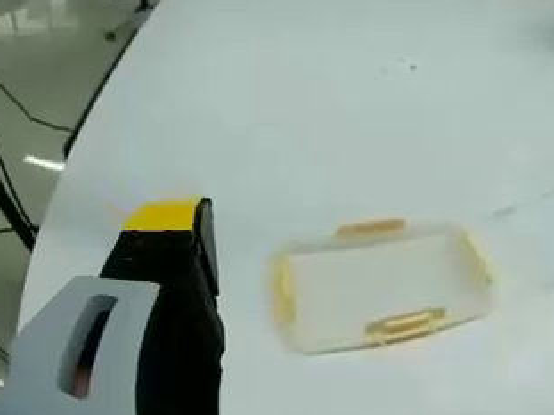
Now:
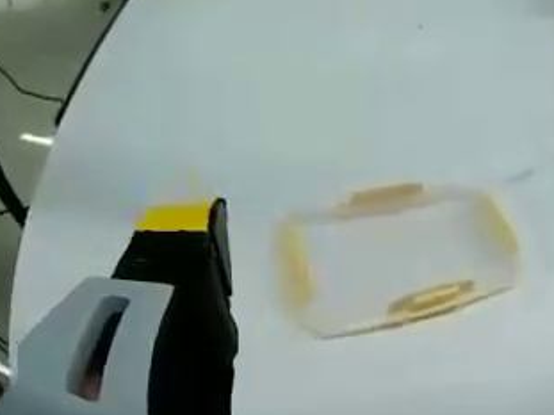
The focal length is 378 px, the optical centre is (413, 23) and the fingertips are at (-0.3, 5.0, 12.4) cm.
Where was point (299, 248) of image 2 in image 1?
[287, 273]
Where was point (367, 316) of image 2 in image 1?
[348, 336]
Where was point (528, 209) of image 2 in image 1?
[509, 243]
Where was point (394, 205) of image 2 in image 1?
[377, 238]
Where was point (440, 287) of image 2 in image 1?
[414, 313]
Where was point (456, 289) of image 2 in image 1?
[428, 315]
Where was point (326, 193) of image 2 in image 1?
[315, 225]
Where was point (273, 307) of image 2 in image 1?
[263, 324]
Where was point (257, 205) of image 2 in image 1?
[254, 235]
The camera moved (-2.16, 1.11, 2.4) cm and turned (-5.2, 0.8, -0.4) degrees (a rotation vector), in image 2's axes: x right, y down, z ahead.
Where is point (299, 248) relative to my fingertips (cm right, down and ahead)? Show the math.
Match in image 1: (287, 273)
Lens distortion: too large to triangulate
Depth by eye ≈ 24.0 cm
Right of the camera ≈ -8.6 cm
Down from the camera ≈ 17.0 cm
Offset = (right, down, depth) - fingertips = (-8.6, 17.0, 24.0) - (-0.3, 5.0, 12.4) = (-8.3, 12.0, 11.6) cm
Is that point where the fingertips would close? no
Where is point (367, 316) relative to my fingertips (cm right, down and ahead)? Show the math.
Match in image 1: (348, 336)
Lens distortion: too large to triangulate
Depth by eye ≈ 19.9 cm
Right of the camera ≈ -3.1 cm
Down from the camera ≈ 20.0 cm
Offset = (right, down, depth) - fingertips = (-3.1, 20.0, 19.9) - (-0.3, 5.0, 12.4) = (-2.8, 15.0, 7.5) cm
Is that point where the fingertips would close? no
